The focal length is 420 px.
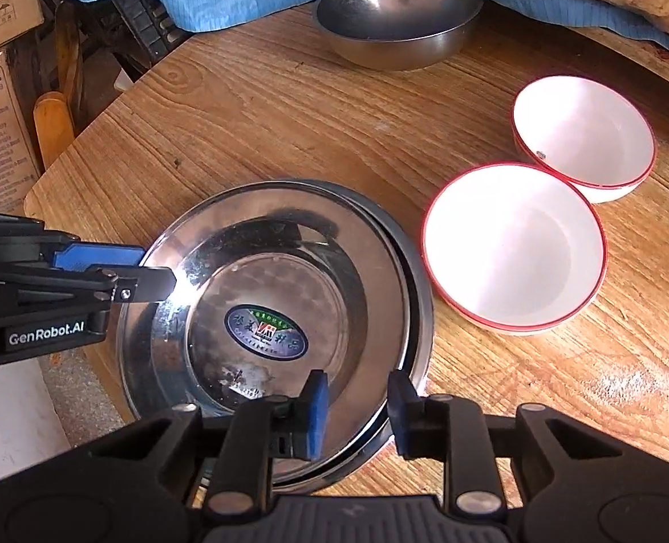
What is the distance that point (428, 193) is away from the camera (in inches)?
9.56

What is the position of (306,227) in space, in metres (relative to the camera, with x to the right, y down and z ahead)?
(-0.013, -0.021, 0.202)

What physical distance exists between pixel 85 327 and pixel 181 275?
0.079 metres

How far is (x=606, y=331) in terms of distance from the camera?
0.183 metres

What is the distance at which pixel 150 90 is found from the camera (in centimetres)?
36.7

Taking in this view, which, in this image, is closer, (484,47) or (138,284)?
(138,284)

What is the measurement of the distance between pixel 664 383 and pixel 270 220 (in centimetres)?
22.1

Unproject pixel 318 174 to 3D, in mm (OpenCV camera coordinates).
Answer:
(-10, -62, 268)

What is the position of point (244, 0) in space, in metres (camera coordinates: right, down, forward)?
(-0.095, -0.278, 0.366)

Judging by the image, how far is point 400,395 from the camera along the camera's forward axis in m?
0.109

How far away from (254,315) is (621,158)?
8.84 inches

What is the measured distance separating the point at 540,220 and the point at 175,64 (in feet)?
1.222

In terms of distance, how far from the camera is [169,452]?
0.069 m

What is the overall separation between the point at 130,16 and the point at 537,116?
40.5 cm

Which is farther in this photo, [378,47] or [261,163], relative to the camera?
[261,163]

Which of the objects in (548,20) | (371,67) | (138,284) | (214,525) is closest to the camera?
(214,525)

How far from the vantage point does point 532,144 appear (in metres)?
0.225

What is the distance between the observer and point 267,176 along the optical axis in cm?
27.7

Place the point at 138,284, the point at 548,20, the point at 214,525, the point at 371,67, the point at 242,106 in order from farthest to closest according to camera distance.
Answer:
the point at 242,106 → the point at 371,67 → the point at 548,20 → the point at 138,284 → the point at 214,525

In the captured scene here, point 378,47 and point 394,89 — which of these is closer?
point 378,47

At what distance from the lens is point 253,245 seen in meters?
0.214

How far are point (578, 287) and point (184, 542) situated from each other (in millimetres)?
184

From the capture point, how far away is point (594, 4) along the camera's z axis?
0.608 feet
